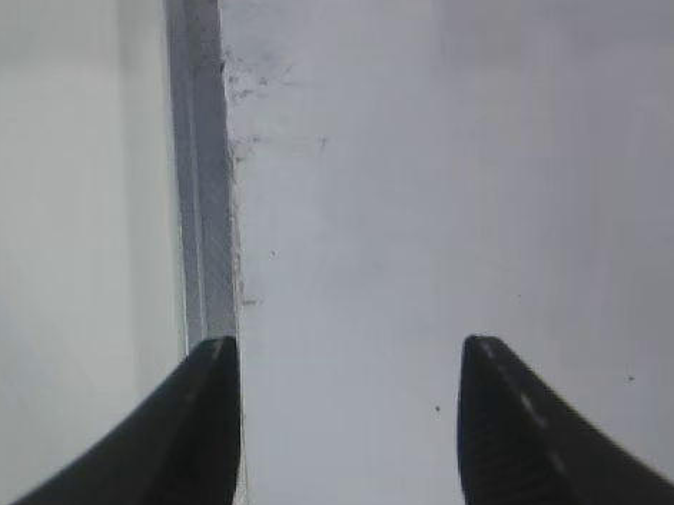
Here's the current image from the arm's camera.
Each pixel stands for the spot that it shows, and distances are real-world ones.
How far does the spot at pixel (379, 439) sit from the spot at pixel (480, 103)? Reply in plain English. Estimated: 124 mm.
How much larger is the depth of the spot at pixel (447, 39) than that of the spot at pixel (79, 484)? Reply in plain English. Around 171 mm, I think.
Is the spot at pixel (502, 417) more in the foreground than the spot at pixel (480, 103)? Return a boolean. true
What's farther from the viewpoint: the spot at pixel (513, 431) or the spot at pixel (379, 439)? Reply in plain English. The spot at pixel (379, 439) sits farther back.
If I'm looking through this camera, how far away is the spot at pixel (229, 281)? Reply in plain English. Its depth is about 235 mm.
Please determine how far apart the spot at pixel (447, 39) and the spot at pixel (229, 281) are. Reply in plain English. I get 115 mm.
